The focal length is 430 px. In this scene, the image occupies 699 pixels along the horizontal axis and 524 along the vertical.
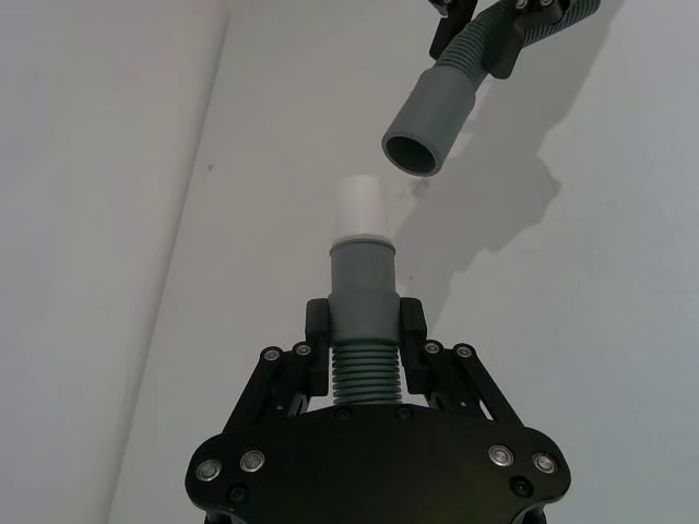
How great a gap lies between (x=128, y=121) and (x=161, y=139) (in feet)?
0.153

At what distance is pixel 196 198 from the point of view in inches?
20.92

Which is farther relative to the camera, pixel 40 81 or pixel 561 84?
pixel 40 81

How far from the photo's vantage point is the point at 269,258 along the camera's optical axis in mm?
431

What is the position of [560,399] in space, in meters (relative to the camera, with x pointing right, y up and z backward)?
(0.130, -0.082, -0.260)

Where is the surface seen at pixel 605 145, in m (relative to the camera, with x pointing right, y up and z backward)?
(0.183, 0.084, -0.303)

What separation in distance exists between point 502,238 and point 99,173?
16.58 inches

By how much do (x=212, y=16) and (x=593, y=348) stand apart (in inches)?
26.13

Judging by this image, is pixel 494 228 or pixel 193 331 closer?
pixel 494 228

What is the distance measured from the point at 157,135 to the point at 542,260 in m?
0.478

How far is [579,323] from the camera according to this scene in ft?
0.902

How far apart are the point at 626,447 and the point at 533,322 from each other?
0.086m

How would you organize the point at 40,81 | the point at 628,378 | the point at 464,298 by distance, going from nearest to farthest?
1. the point at 628,378
2. the point at 464,298
3. the point at 40,81

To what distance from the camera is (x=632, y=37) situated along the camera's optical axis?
0.311 m

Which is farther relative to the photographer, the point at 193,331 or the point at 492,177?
the point at 193,331

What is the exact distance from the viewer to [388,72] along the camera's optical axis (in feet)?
1.526

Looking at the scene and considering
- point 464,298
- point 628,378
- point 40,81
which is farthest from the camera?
point 40,81

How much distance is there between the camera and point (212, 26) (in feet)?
2.081

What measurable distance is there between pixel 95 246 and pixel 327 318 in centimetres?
38.1

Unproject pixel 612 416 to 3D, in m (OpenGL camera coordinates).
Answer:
(0.152, -0.088, -0.245)

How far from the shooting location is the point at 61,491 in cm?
37.4

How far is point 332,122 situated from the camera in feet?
1.527

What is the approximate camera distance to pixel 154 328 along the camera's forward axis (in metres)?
0.487
